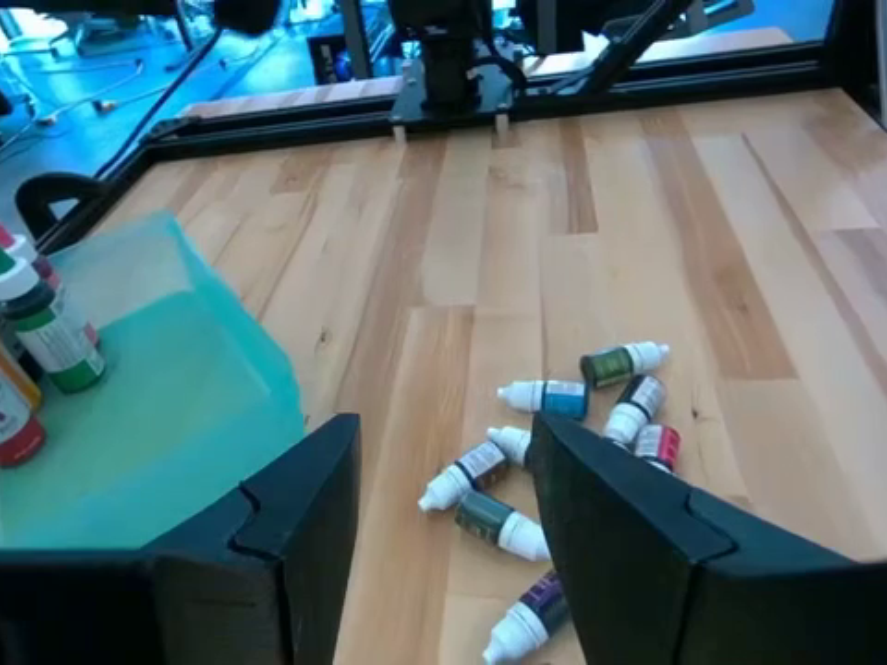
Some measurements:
[request] Gripper's trailing side when heading for the small dark food coloring bottle at (x=56, y=342), camera view: left or right?
A: right
B: left
[reply] A
[request] When adding a border on one side to centre the small dark food coloring bottle at (x=56, y=342), which side gets the border, right or left?
A: right
B: left
[reply] B
